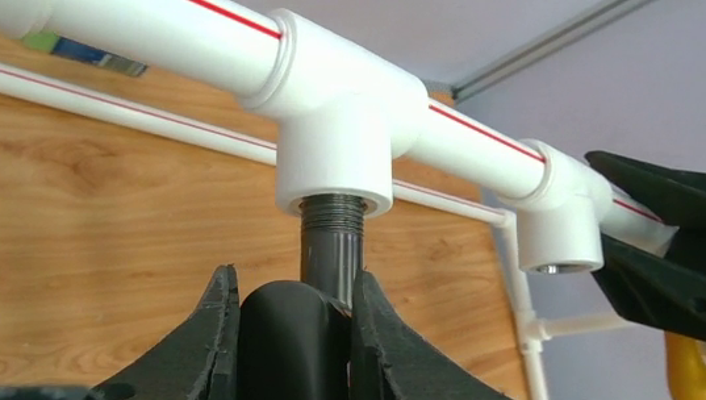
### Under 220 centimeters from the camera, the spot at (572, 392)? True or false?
True.

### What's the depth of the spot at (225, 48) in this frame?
15.5 centimeters.

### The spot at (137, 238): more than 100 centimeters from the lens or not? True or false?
False.

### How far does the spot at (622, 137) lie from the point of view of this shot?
91.5 centimeters.

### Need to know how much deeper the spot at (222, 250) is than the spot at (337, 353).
47.3 centimeters.

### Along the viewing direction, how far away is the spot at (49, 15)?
12.7 centimeters.

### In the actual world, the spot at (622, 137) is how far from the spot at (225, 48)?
88.5 centimeters.

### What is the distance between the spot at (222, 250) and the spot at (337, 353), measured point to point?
49.3 centimeters.

